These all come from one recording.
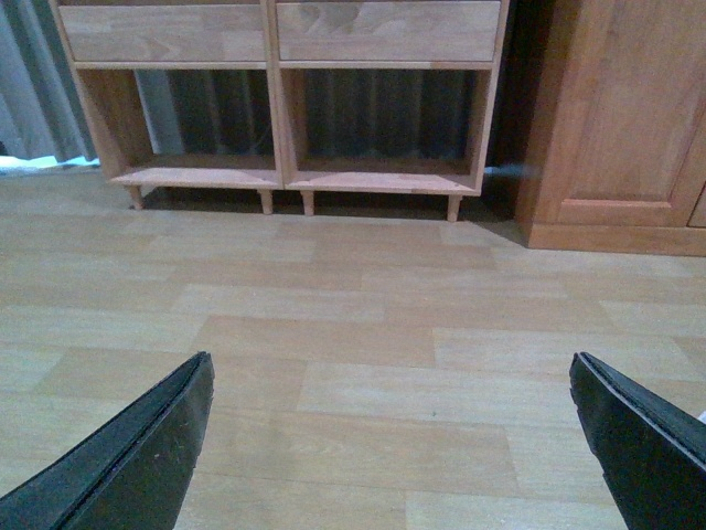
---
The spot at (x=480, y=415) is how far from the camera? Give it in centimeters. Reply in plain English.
Roughly 73.0 cm from the viewpoint.
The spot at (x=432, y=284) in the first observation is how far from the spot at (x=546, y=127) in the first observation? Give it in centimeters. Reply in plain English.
~48.2 cm
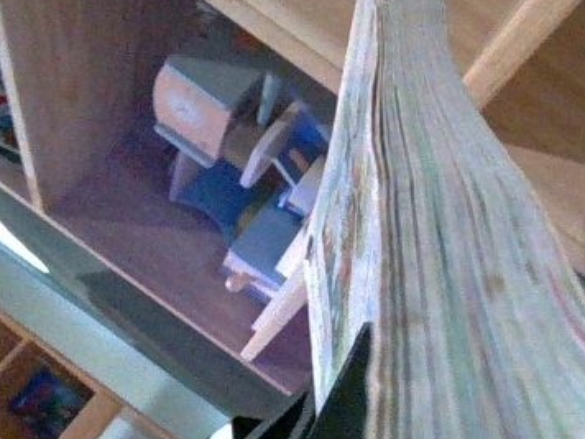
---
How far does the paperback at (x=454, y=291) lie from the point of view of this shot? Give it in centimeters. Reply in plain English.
That's 7.9 cm.
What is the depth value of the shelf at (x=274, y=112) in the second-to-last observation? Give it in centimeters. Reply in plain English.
Looks like 118.3 cm.
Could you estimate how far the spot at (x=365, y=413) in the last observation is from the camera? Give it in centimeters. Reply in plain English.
Somewhere near 7.6 cm.
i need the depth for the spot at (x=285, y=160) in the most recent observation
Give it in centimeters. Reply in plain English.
The camera is 66.9 cm from the spot at (x=285, y=160) in the most recent observation.
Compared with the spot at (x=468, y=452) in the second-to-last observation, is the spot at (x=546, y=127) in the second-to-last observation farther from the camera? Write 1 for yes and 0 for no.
1
